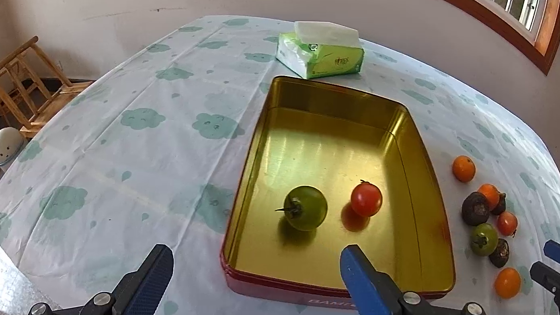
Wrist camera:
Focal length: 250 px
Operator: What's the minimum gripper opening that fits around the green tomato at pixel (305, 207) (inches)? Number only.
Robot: 1.4
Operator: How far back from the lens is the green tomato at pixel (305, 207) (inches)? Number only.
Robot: 7.4
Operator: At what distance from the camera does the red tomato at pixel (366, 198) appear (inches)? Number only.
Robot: 8.0
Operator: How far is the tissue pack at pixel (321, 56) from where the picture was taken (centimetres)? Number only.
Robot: 34.9
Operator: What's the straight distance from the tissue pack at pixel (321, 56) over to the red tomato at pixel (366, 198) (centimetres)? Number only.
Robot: 25.8
